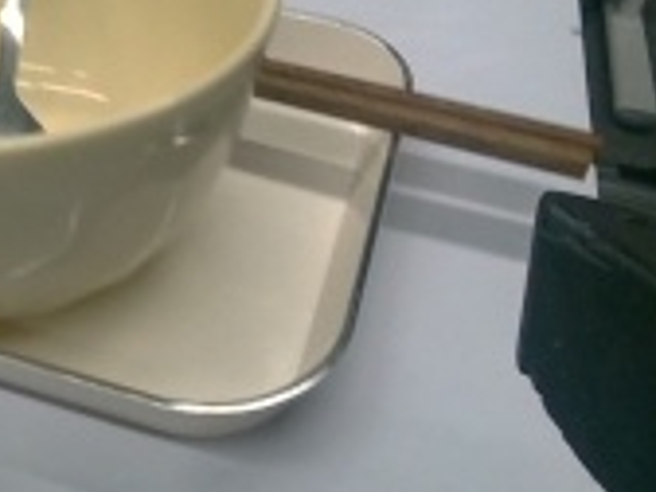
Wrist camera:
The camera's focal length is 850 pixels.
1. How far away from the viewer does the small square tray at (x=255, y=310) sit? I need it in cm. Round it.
19
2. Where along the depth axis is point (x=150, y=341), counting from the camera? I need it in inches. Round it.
7
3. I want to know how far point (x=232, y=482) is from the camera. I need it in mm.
163
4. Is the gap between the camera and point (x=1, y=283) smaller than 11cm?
No.
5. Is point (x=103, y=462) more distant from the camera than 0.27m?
No.
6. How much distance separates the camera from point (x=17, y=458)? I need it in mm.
157
